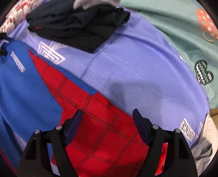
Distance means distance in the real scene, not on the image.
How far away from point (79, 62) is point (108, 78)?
0.060 m

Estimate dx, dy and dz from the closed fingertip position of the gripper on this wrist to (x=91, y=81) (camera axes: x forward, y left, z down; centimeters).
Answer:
(0.7, 2.8, -4.9)

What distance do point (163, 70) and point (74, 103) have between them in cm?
19.6

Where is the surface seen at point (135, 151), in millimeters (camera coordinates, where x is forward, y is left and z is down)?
(113, -50, 112)

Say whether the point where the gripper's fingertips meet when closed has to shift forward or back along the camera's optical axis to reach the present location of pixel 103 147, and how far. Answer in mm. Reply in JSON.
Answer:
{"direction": "back", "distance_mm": 21}

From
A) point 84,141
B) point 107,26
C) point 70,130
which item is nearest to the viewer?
point 70,130

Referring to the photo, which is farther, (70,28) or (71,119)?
(70,28)

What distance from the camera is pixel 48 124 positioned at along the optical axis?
0.328 feet

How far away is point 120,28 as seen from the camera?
169 mm

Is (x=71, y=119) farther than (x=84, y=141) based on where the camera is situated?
No

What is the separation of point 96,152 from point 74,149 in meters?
0.035

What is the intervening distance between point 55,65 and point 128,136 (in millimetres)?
178

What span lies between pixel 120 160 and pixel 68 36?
0.816 feet

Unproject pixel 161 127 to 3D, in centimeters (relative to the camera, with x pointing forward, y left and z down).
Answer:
(13.7, -11.4, 8.1)

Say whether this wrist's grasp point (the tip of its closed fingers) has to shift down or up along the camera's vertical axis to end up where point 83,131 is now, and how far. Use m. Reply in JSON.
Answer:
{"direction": "down", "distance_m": 0.027}

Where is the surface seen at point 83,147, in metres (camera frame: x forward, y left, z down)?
(0.103, 0.039, 0.091)

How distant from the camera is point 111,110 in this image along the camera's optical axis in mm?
122

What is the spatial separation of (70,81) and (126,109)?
0.102 meters

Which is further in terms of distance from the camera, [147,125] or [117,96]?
[117,96]

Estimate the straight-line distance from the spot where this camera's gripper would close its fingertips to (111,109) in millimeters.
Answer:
10

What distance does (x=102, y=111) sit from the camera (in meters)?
0.120

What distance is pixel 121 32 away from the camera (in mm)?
169

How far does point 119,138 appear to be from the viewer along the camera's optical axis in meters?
0.115

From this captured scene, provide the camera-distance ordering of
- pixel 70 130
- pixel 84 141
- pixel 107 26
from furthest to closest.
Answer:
pixel 107 26 > pixel 84 141 > pixel 70 130

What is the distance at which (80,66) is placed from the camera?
13.9 cm

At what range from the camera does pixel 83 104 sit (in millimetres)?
118

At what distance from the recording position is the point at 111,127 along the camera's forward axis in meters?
0.117
